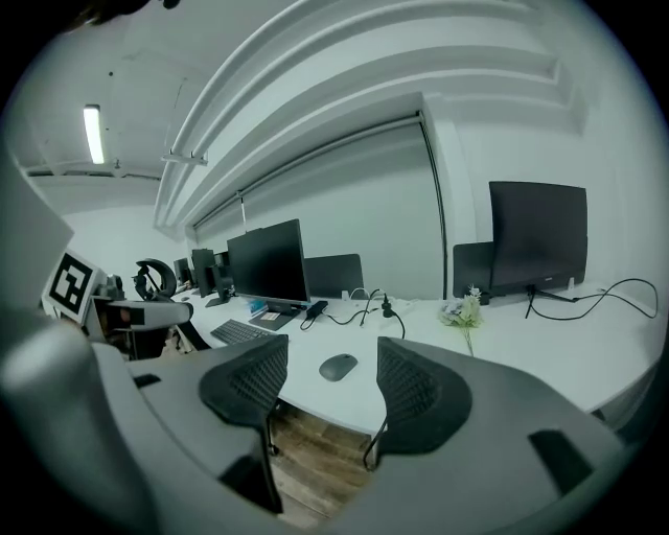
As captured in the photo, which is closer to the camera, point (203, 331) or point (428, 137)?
point (203, 331)

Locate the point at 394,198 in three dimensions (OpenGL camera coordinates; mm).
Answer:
(359, 387, -870)

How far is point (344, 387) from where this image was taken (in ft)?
1.055

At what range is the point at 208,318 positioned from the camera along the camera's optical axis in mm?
788

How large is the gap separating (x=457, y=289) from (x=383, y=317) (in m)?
0.363

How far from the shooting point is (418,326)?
50.0cm

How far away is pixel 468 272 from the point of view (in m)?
0.544

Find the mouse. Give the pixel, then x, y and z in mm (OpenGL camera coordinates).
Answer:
(339, 368), at (13, -274, -366)

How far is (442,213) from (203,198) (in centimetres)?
251.2

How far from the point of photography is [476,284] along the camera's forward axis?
537 mm

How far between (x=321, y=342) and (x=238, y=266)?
57.9 cm

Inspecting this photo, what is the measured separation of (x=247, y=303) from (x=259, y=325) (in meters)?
0.203

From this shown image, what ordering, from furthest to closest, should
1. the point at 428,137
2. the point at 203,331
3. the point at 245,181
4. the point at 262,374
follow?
1. the point at 245,181
2. the point at 428,137
3. the point at 203,331
4. the point at 262,374

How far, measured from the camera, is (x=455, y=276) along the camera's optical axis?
576mm

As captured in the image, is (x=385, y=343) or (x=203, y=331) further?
(x=203, y=331)

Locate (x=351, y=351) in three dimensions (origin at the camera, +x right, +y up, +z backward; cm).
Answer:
(5.4, -27.2, -44.7)

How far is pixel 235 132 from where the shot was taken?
978mm

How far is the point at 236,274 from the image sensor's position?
0.782 metres
